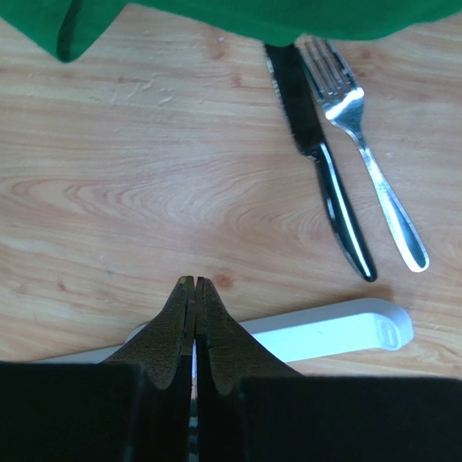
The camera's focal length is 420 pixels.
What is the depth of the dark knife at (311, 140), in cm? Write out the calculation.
Actual span: about 15.8 cm
Opposite edges: (279, 47), (358, 272)
Span in pixels = sqrt((358 - 279)^2 + (272 - 47)^2) = 238 px
Depth = focal length * actual span / span in pixels = 420 * 15.8 / 238 = 27.9 cm
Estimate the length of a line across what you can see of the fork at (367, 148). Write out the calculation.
Actual span: about 16.8 cm
Opposite edges: (311, 39), (427, 265)
Span in pixels = sqrt((427 - 311)^2 + (265 - 39)^2) = 254 px
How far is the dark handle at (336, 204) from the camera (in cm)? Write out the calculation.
Actual span: about 9.9 cm
Opposite edges: (315, 149), (367, 280)
Span in pixels = sqrt((367 - 315)^2 + (280 - 149)^2) = 141 px
Depth = focal length * actual span / span in pixels = 420 * 9.9 / 141 = 29.5 cm
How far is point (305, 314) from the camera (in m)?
0.311
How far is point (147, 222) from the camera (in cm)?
30.9
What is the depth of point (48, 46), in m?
0.261
